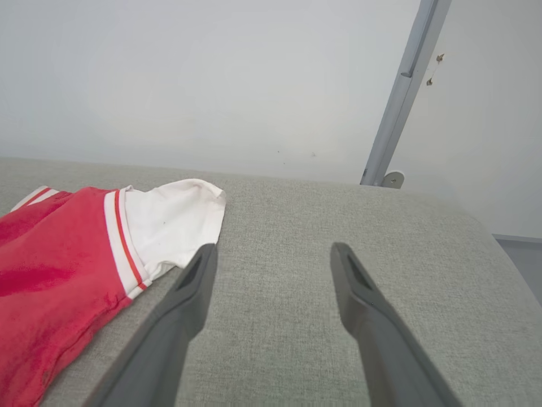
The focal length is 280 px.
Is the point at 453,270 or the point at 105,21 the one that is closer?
the point at 453,270

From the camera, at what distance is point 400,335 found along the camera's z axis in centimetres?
7.0

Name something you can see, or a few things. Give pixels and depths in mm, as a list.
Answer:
- metal post (403, 90): 498 mm
- pale wall (131, 84): 438 mm

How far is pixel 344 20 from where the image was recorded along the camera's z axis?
377mm

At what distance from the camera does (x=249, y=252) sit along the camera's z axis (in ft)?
0.868

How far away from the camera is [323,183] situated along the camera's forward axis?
1.244 ft

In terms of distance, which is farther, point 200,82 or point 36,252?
point 200,82

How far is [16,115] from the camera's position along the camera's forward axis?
18.67 inches

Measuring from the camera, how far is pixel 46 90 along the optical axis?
1.457ft

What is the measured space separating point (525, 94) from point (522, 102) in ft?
0.046

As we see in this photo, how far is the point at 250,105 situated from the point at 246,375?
38.7cm

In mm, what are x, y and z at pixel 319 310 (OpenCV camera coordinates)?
(39, 87, 228)

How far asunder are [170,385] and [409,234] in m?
0.302

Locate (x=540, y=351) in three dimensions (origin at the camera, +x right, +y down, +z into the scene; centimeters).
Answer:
(22.5, 12.4, 22.5)

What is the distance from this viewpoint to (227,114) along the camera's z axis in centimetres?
46.8

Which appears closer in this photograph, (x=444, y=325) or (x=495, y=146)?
(x=444, y=325)

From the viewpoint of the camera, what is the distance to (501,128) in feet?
1.769

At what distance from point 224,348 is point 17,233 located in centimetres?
22.0
